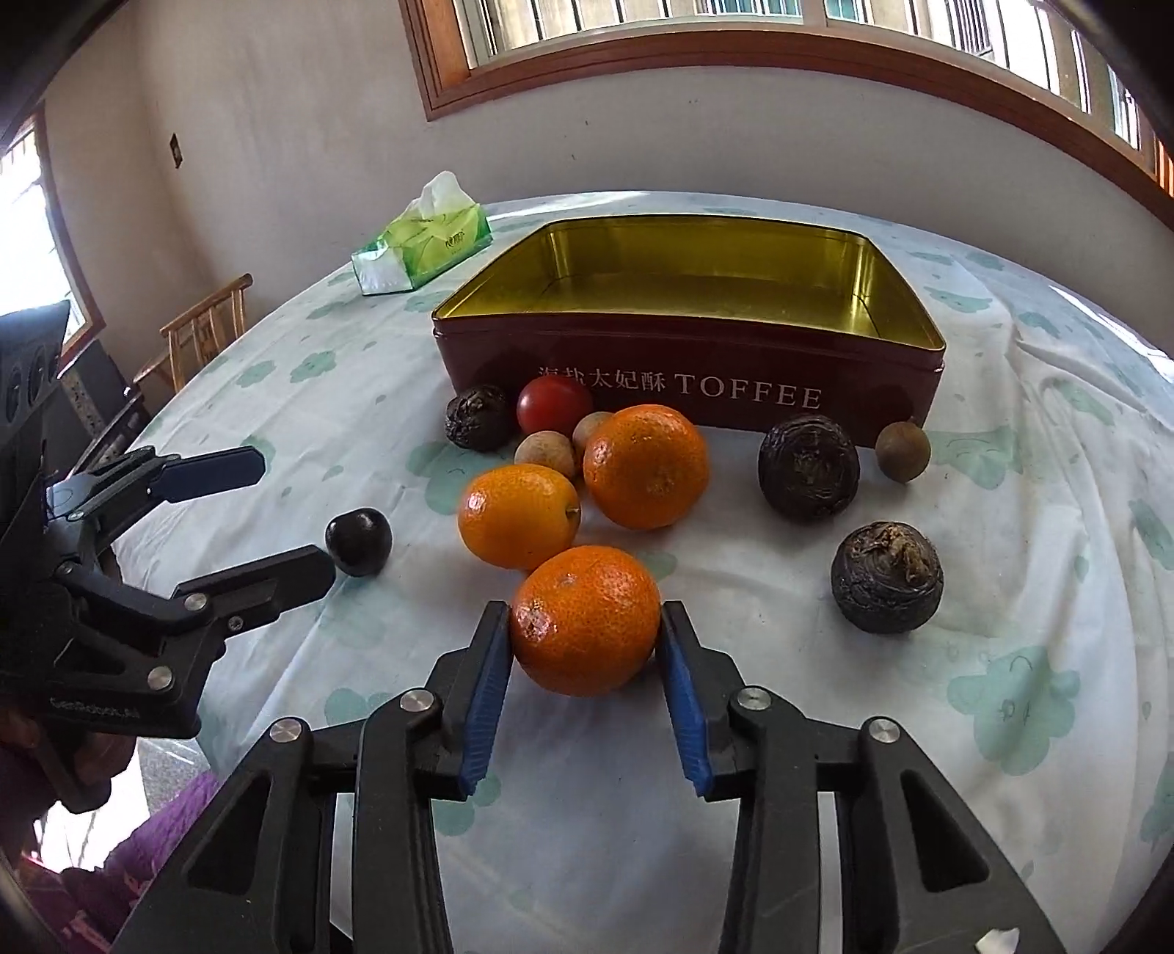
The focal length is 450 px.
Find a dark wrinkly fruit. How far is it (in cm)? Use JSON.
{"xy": [886, 571], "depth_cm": 10.6}
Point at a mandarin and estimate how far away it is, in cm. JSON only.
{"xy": [585, 617], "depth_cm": 10.1}
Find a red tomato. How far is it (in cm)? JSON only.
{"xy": [552, 402], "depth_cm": 17.7}
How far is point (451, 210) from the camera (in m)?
0.38
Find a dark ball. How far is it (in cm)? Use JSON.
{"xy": [360, 534], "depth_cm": 15.2}
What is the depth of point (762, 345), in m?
0.15
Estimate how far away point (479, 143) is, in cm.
67.9
